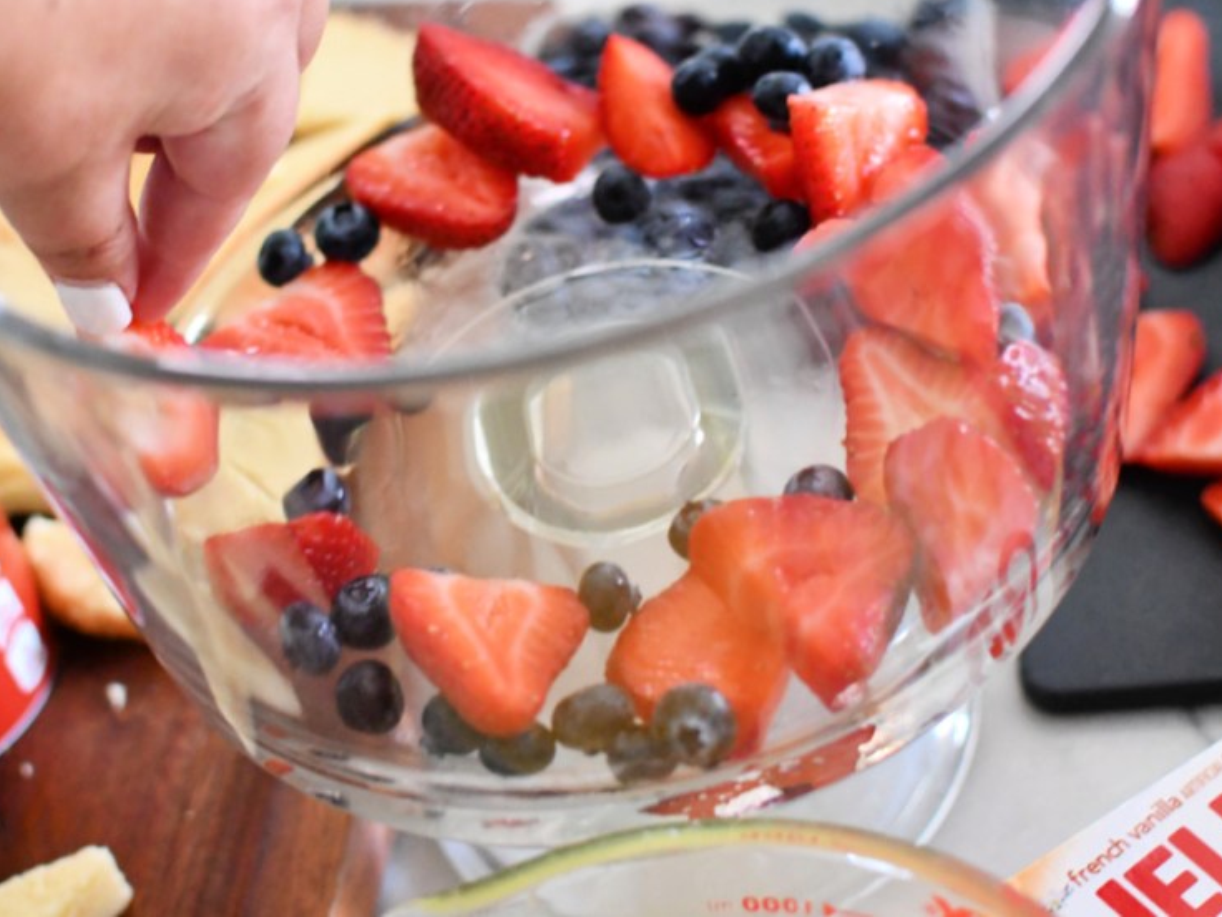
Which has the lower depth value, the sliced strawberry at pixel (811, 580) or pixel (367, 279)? the sliced strawberry at pixel (811, 580)
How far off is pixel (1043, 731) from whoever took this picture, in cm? about 54.2 cm
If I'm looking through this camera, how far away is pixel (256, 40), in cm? about 45.8 cm
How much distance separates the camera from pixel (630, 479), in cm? about 52.5 cm
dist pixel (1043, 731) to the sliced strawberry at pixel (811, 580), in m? about 0.113 m
